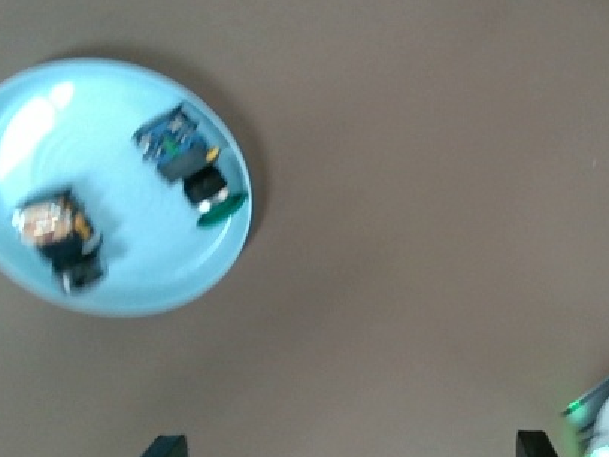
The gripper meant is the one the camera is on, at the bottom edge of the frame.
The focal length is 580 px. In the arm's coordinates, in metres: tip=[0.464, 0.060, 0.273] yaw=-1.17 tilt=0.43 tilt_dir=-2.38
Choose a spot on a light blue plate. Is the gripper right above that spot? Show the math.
Light blue plate: pixel (55, 124)
Where the gripper would land: (310, 133)
Error right in the image ≈ -0.164 m
Error up in the image ≈ 0.020 m
Image right, in the arm's axes = (cos(yaw), sin(yaw)) = (cos(-1.17), sin(-1.17)) = (0.390, -0.921)
Image up, in the arm's axes = (-sin(yaw), cos(yaw)) = (0.921, 0.390)
Move = error right × image right + error up × image up = -0.164 × (0.390, -0.921) + 0.020 × (0.921, 0.390) = (-0.046, 0.159) m
Goal = tip + move = (0.464, 0.060) + (-0.046, 0.159) = (0.418, 0.219) m
Distance to move = √((-0.046)² + 0.159²) = 0.166 m
Lined up (within 0.02 m)? 0.166 ≥ 0.02, so no
